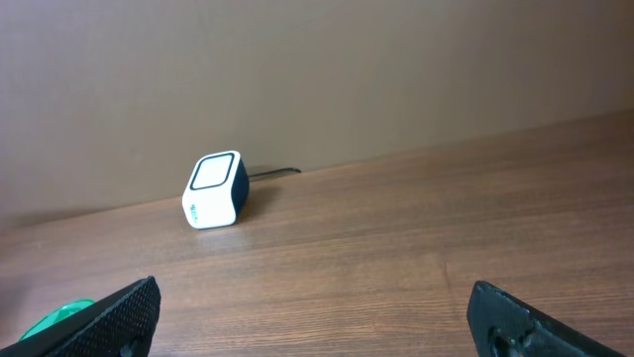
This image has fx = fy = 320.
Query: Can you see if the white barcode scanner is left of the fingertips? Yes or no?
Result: yes
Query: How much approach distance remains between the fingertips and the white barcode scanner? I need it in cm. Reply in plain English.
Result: Close to 38.2 cm.
